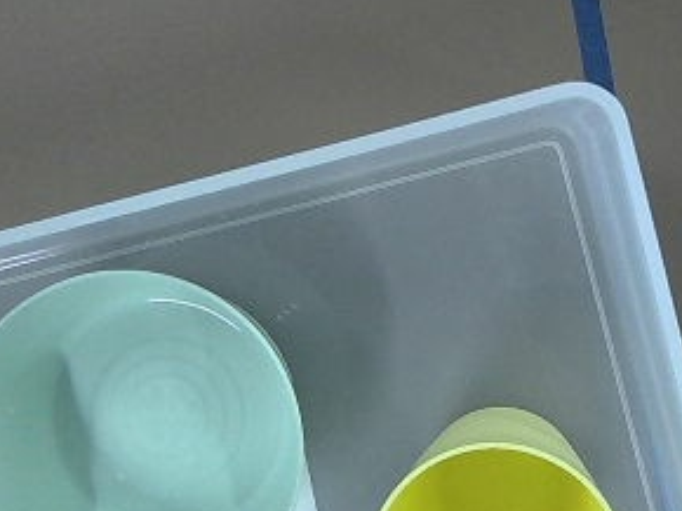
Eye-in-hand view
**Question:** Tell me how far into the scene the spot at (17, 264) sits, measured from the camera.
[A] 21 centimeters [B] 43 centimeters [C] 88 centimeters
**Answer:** [B] 43 centimeters

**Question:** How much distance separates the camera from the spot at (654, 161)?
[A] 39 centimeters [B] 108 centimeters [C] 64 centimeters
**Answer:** [A] 39 centimeters

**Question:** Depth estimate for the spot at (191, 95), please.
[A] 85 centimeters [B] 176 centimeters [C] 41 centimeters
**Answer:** [C] 41 centimeters

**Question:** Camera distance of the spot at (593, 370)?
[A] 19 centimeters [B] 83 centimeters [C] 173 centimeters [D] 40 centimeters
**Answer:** [D] 40 centimeters

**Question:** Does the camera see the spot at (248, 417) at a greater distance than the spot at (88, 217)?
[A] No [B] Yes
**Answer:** [B] Yes

